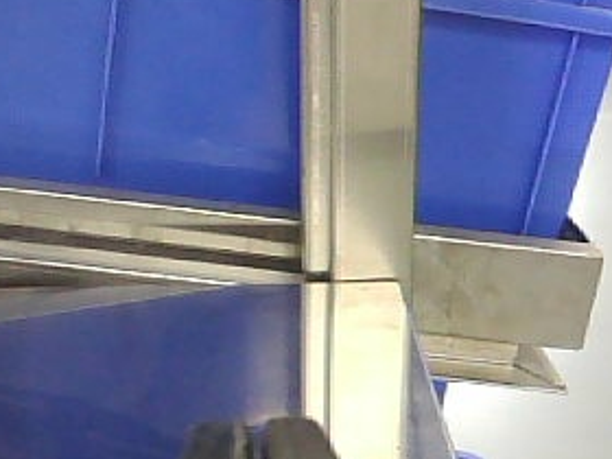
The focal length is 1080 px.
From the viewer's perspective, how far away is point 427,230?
72.5 cm

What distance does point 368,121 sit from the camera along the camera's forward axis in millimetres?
613

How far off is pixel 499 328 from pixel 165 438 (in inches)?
13.19

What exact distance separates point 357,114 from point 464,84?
137 millimetres

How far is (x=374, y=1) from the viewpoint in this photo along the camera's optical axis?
0.590 meters

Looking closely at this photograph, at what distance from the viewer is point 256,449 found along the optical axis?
0.114m

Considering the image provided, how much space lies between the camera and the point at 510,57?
0.715 meters

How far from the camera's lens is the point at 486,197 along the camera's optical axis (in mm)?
750

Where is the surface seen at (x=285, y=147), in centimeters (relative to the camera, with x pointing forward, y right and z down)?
(71.3, -1.4, -5.4)

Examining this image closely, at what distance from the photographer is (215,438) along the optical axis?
11.2 centimetres

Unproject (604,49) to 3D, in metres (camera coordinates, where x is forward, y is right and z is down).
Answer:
(0.716, 0.193, -0.117)

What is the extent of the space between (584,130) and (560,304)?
0.389ft

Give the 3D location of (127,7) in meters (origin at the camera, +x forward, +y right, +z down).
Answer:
(0.674, -0.112, -0.139)

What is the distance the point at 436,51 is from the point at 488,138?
72 millimetres

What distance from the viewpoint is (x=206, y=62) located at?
0.690 meters

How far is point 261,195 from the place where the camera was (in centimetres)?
72.5
